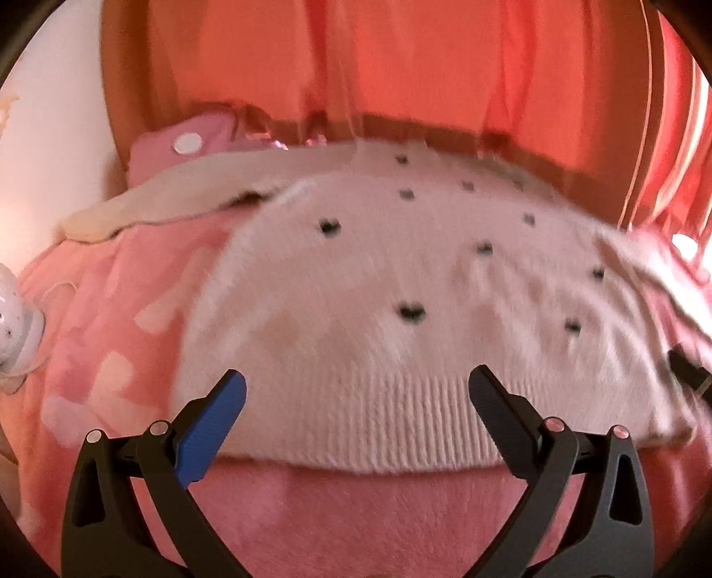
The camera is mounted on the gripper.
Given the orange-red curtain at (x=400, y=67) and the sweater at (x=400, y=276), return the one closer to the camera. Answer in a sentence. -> The orange-red curtain at (x=400, y=67) and the sweater at (x=400, y=276) differ in depth, and the closer of them is the sweater.
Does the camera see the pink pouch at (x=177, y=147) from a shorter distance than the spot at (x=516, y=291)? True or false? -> false
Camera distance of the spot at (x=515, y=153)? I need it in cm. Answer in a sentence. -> The spot at (x=515, y=153) appears at a camera distance of 36.8 centimetres.
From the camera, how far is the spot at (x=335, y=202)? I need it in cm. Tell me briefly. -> The spot at (x=335, y=202) sits 30.7 centimetres from the camera.
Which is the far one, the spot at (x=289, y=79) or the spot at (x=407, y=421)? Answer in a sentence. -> When the spot at (x=289, y=79) and the spot at (x=407, y=421) are compared by camera distance, the farther is the spot at (x=289, y=79).
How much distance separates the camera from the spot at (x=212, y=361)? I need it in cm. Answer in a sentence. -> From the lens, the spot at (x=212, y=361) is about 16.0 centimetres away.
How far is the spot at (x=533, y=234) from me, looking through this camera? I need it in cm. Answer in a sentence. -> The distance between the camera and the spot at (x=533, y=234) comes out to 28.4 centimetres.
